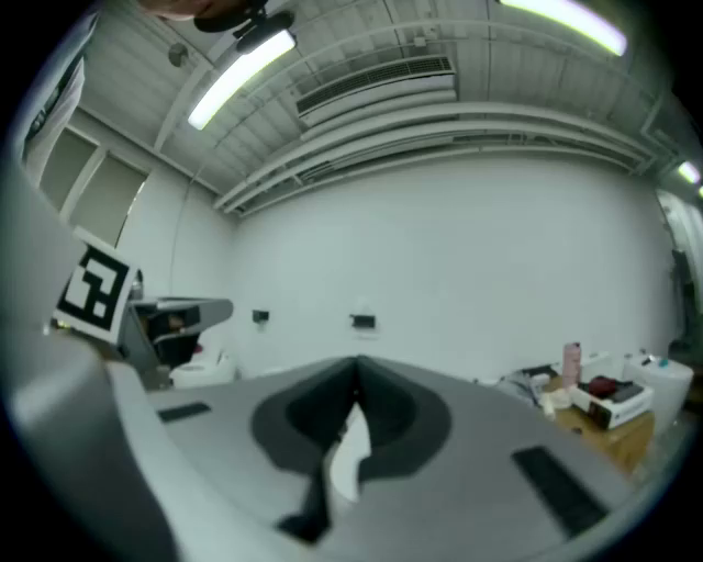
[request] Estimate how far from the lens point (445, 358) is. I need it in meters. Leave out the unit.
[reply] 0.94
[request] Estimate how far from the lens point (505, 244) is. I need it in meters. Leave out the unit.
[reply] 0.95
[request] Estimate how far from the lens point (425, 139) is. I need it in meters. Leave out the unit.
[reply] 1.23
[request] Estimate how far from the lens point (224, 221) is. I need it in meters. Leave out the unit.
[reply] 2.30
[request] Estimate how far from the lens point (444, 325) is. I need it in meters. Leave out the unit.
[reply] 1.00
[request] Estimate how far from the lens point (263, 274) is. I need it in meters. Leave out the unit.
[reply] 1.83
